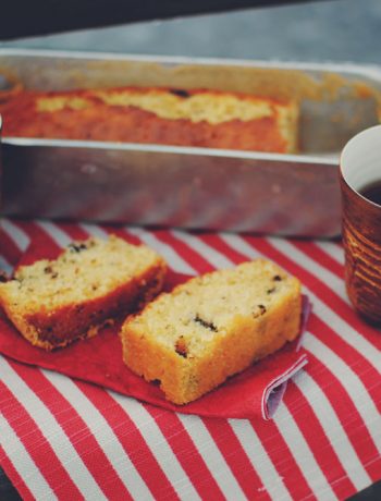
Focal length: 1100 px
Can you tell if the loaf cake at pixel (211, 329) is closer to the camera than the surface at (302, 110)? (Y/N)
Y.
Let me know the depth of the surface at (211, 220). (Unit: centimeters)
63.2 centimeters.
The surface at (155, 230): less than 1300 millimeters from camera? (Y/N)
Y.
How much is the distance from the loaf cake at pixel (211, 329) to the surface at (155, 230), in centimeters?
13.3 centimeters.
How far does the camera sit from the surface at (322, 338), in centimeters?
55.7 centimeters.
